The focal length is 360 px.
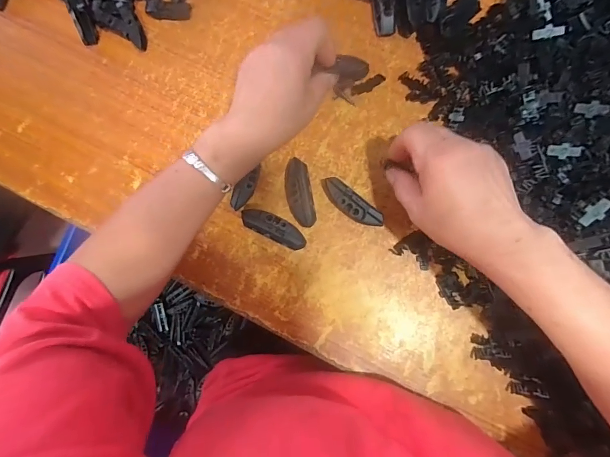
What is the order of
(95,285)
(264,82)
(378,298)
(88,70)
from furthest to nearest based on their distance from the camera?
(88,70), (378,298), (264,82), (95,285)

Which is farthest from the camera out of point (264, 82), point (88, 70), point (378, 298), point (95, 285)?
point (88, 70)

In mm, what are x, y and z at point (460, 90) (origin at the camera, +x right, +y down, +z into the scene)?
(159, -142, 386)

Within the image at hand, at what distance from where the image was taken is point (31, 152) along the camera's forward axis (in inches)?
15.46

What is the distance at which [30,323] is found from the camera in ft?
0.762

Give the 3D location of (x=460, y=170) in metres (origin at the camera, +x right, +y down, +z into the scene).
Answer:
(0.113, -0.042, 0.275)

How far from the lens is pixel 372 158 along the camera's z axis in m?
0.387

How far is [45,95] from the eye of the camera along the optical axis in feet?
1.320

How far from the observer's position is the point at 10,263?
62.3 cm

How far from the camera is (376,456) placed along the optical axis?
253 mm

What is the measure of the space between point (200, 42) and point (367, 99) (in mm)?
204

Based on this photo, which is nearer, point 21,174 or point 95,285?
point 95,285

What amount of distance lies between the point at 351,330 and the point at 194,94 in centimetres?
31.0

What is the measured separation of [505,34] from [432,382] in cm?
35.7

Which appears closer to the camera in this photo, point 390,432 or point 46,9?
point 390,432

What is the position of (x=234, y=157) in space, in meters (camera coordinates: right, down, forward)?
(-0.062, -0.061, 0.308)

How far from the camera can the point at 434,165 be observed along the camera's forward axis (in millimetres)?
279

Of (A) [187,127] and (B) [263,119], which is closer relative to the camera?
(B) [263,119]

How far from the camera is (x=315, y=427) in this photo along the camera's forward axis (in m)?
0.273

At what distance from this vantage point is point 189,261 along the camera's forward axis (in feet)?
1.228

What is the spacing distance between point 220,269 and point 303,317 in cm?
9.9

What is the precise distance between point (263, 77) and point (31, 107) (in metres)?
0.305

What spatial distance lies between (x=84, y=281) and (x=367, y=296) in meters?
0.256
